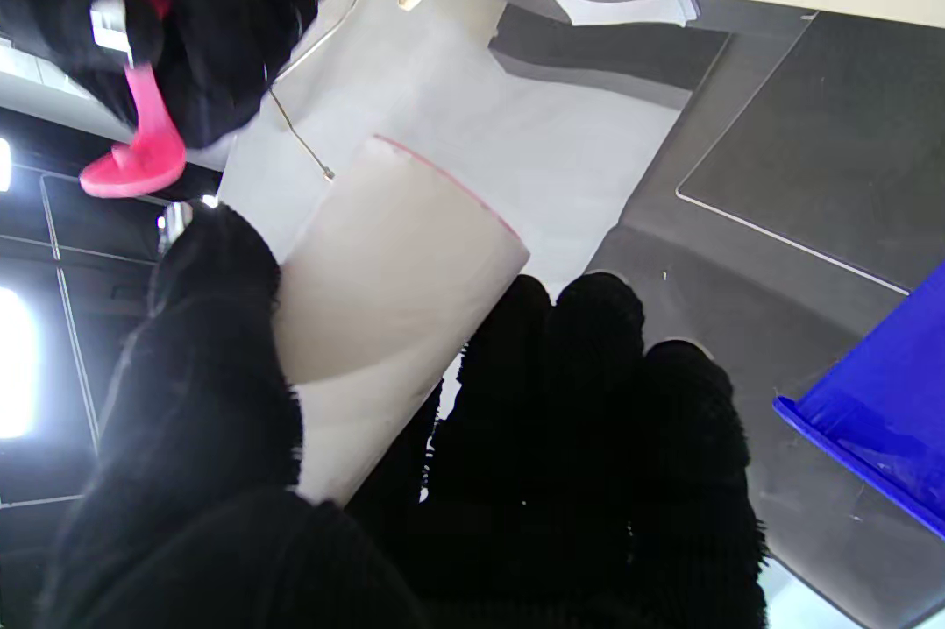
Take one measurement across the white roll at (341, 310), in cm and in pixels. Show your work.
Real size ≈ 3.8 cm
Opposite edges: (282, 266), (437, 381)
Size in the image = √((437 − 282)² + (381 − 266)²) = 193 px
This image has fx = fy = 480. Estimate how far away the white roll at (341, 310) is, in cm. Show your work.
Distance = focal length × real size ÷ size in the image = 480 × 3.8 ÷ 193 = 9.5 cm
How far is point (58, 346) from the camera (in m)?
3.270
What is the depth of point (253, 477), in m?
0.064
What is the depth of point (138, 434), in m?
0.063
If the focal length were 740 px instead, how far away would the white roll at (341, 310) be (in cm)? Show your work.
Distance = focal length × real size ÷ size in the image = 740 × 3.8 ÷ 193 = 14.6 cm
